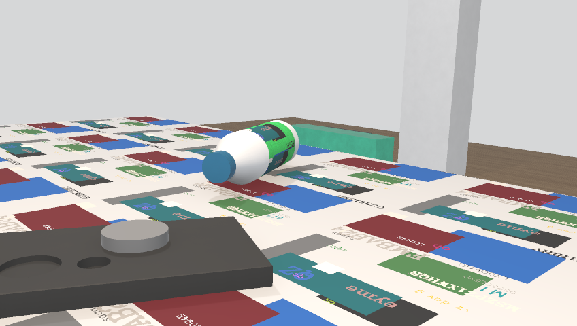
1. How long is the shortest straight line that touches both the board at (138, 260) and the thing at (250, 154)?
10 cm
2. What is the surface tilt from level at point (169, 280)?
89°
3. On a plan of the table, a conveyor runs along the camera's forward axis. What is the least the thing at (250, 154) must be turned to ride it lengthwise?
18°
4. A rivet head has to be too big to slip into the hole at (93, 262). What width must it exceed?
2 cm
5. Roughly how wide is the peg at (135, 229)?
4 cm
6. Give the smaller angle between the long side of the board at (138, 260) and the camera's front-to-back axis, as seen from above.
71°
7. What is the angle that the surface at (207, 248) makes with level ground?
0°
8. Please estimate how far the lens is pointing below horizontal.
11°
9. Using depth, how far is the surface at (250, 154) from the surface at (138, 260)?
23 cm
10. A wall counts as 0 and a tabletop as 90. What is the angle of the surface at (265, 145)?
29°
